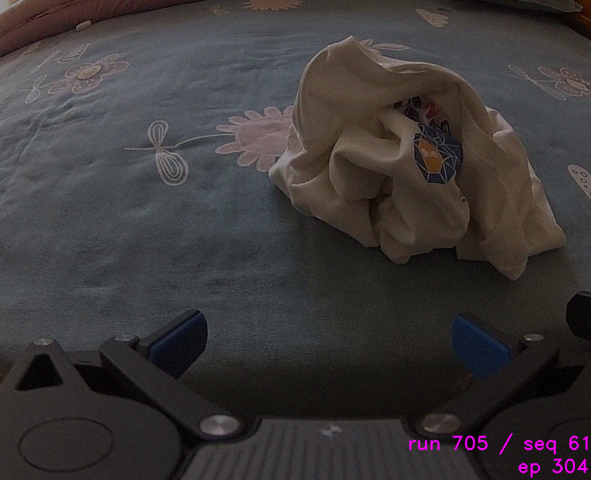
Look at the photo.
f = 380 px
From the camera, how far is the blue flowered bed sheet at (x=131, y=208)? 35.7 cm.
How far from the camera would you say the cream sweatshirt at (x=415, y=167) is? 23.4 cm.
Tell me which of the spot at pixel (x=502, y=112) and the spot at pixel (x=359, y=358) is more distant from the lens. The spot at pixel (x=502, y=112).
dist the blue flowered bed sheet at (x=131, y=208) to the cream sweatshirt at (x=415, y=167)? 27.4 cm.
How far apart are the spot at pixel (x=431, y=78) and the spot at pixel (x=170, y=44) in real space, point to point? 59.9 cm.
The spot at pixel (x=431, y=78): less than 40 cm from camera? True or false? True.
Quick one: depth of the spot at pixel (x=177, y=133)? 43.7 cm.
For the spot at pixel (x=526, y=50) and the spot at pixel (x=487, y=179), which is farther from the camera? The spot at pixel (x=526, y=50).
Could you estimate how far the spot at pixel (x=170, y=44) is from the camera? 65.6 cm.
